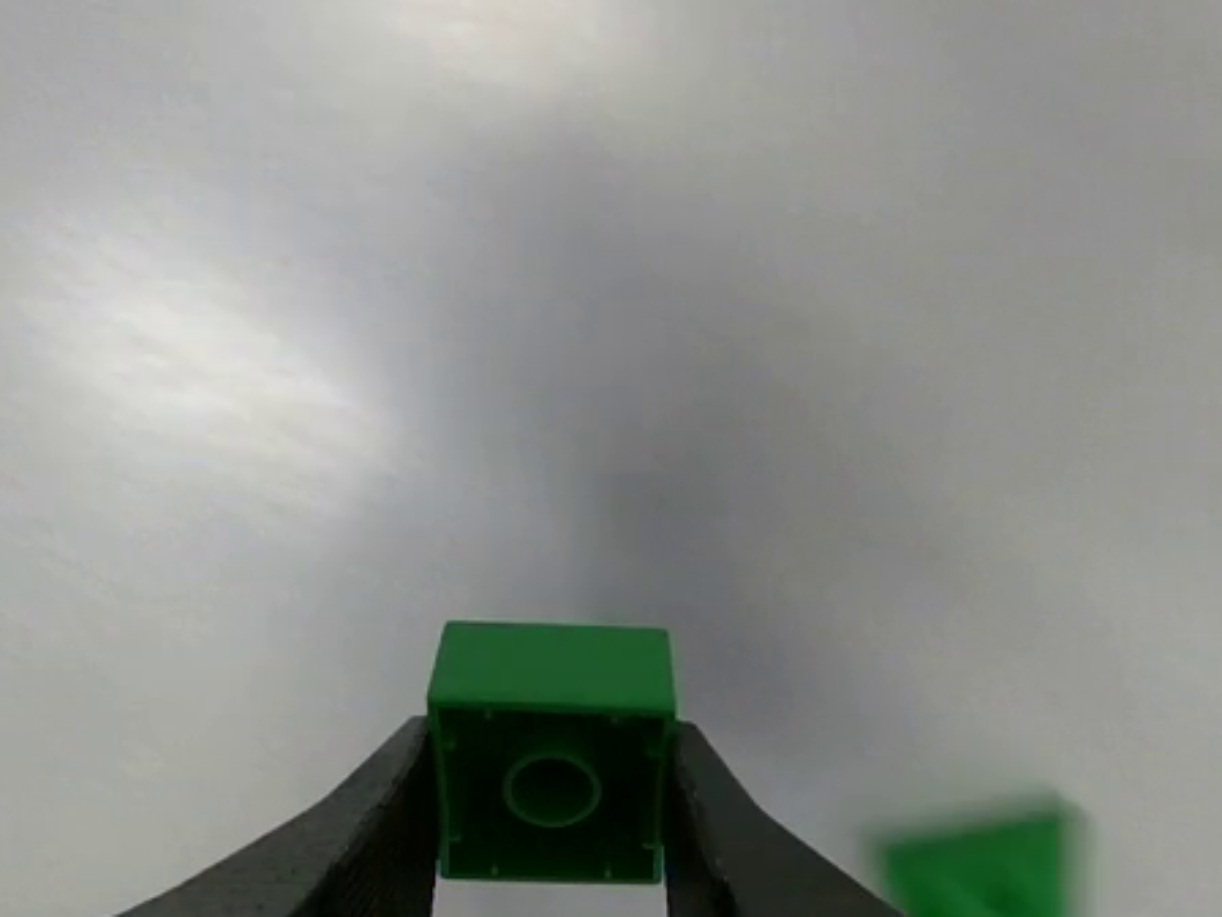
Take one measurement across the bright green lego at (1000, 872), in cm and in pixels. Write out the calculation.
Physical size: about 4.2 cm
Endpoints: (880, 872), (1070, 872)
Apparent size = 1070 - 880 = 190 px
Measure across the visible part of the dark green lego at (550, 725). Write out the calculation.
Physical size: about 3.5 cm
Endpoints: (545, 881), (554, 628)
Apparent size = sqrt((554 - 545)^2 + (881 - 628)^2) = 253 px
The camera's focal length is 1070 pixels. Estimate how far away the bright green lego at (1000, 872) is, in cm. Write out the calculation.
Depth = focal length * physical size / apparent size = 1070 * 4.2 / 190 = 23.7 cm
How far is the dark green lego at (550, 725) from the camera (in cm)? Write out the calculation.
Depth = focal length * physical size / apparent size = 1070 * 3.5 / 253 = 14.8 cm
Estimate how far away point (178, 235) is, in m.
0.178
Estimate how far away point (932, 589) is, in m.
0.215
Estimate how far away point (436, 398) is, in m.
0.192
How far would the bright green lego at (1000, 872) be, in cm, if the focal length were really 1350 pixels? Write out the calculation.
Depth = focal length * physical size / apparent size = 1350 * 4.2 / 190 = 29.8 cm
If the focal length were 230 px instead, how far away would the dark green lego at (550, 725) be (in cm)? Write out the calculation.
Depth = focal length * physical size / apparent size = 230 * 3.5 / 253 = 3.2 cm
